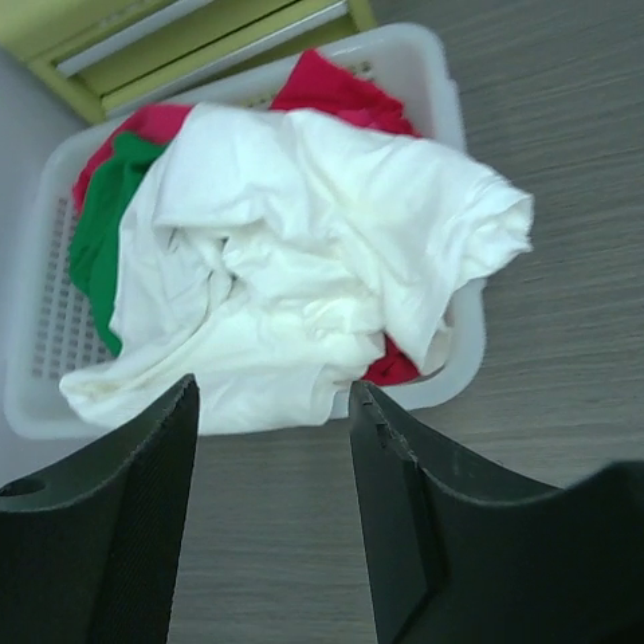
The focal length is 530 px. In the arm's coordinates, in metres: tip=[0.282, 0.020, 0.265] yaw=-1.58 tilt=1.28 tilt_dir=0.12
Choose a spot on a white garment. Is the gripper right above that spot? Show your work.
White garment: pixel (286, 238)
Going straight down, the gripper lands at: (422, 472)
Error right in the picture ≈ -0.039 m
Error up in the picture ≈ 0.113 m
Picture right, in the arm's axes = (cos(yaw), sin(yaw)) = (cos(-1.58), sin(-1.58)) = (-0.009, -1.000)
Picture up, in the arm's axes = (-sin(yaw), cos(yaw)) = (1.000, -0.009)
Move = error right · picture right + error up · picture up = -0.039 · (-0.009, -1.000) + 0.113 · (1.000, -0.009) = (0.113, 0.038) m
Goal = tip + move = (0.282, 0.020) + (0.113, 0.038) = (0.395, 0.058) m
Distance to move = √(0.113² + 0.038²) = 0.119 m
Lined up (within 0.02 m)? 0.119 ≥ 0.02, so no
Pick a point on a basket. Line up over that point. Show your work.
Basket: pixel (54, 341)
Going straight down, the gripper lands at: (422, 472)
Error right in the picture ≈ -0.275 m
Error up in the picture ≈ 0.109 m
Picture right, in the arm's axes = (cos(yaw), sin(yaw)) = (cos(-1.58), sin(-1.58)) = (-0.009, -1.000)
Picture up, in the arm's axes = (-sin(yaw), cos(yaw)) = (1.000, -0.009)
Move = error right · picture right + error up · picture up = -0.275 · (-0.009, -1.000) + 0.109 · (1.000, -0.009) = (0.111, 0.274) m
Goal = tip + move = (0.282, 0.020) + (0.111, 0.274) = (0.393, 0.294) m
Distance to move = √(0.111² + 0.274²) = 0.296 m
Already lined up (within 0.02 m)? 0.296 ≥ 0.02, so no
